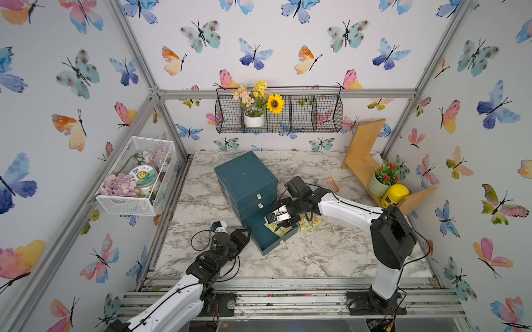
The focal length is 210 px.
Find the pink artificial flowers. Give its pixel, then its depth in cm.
(121, 184), 60.6 cm
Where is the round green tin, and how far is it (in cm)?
(145, 176), 66.6 cm
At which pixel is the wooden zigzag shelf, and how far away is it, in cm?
(360, 165), 109.6 cm
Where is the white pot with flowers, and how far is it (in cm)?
(256, 107), 92.7 cm
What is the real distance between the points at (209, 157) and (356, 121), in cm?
84.0
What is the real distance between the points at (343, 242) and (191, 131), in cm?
95.1
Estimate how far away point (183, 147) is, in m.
1.201
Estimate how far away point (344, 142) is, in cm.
117.2
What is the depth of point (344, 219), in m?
0.585
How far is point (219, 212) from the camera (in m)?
1.003
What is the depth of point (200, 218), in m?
0.970
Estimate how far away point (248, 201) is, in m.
0.777
